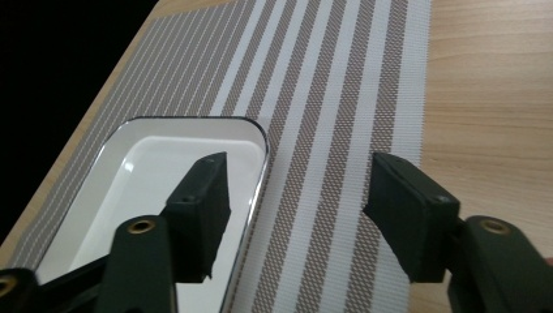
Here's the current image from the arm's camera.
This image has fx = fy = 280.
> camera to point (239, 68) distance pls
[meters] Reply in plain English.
Along the camera's viewing axis, point (239, 68) is 0.235 m out.
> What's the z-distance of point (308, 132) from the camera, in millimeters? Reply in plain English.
Measured from the camera, point (308, 132) is 179 mm away.
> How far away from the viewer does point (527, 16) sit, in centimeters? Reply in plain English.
The range from the camera to point (527, 16) is 15.8 cm.
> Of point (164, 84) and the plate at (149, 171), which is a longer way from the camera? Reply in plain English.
Comparing how far point (164, 84) and the plate at (149, 171) are from the camera, the farther is point (164, 84).
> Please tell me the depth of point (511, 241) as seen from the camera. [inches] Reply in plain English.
The range from the camera to point (511, 241) is 2.3 in.
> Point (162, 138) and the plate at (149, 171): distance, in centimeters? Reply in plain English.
Taking depth into account, point (162, 138) and the plate at (149, 171) are 2.9 cm apart.
